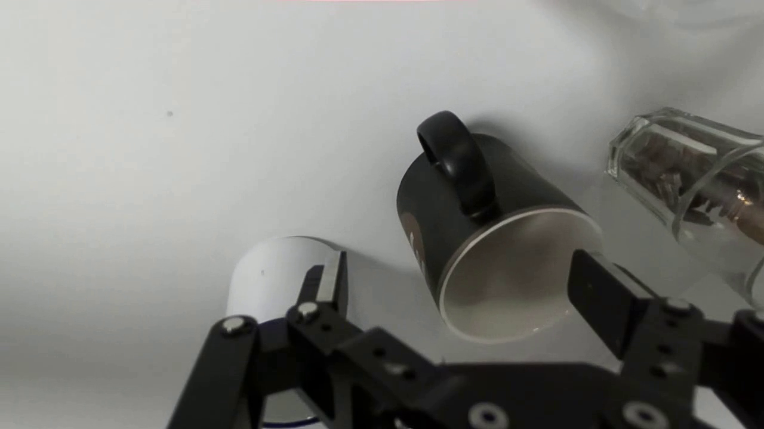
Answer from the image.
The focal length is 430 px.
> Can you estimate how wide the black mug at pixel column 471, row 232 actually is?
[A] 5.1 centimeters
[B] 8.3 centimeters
B
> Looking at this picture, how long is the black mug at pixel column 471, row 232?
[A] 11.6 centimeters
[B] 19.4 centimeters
A
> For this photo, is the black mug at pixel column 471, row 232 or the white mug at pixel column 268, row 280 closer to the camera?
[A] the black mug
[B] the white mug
A
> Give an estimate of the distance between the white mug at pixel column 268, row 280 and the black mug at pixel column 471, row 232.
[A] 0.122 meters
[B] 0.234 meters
A
